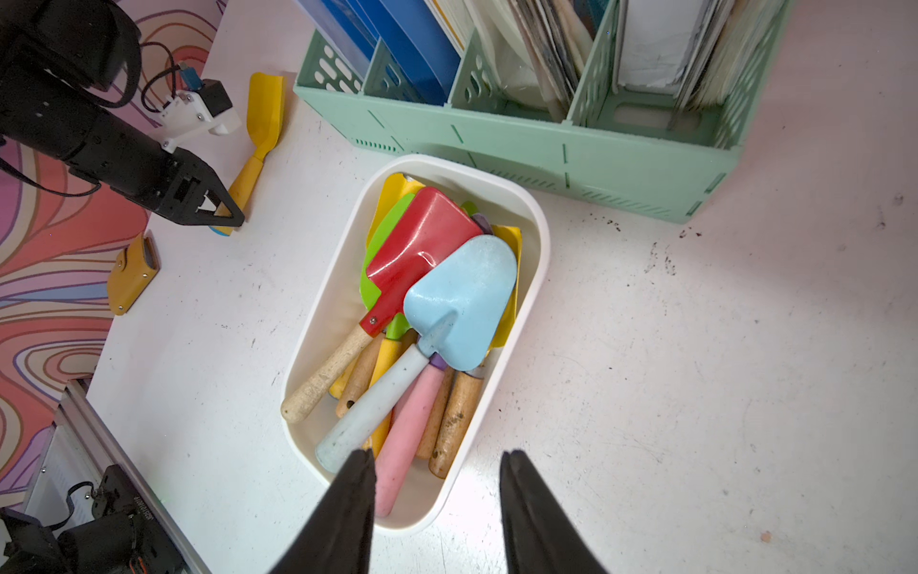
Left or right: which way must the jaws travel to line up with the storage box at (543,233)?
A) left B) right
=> B
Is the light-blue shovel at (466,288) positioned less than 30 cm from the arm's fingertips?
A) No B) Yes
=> B
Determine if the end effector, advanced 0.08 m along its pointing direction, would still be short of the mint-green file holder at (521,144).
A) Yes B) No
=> A
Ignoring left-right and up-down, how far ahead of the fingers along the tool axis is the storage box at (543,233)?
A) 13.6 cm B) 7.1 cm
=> A
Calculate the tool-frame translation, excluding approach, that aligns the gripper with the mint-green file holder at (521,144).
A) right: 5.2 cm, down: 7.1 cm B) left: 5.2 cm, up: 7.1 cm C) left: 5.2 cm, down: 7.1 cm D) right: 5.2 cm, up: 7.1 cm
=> D
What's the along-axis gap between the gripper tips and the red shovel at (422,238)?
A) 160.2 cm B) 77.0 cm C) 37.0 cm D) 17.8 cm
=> D
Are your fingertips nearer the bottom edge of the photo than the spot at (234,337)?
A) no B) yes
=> B
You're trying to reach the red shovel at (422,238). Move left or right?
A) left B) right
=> A
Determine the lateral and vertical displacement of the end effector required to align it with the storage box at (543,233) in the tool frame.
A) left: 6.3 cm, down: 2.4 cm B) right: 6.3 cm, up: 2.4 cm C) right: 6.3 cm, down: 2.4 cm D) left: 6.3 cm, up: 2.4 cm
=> B
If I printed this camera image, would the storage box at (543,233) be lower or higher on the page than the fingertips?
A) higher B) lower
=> A
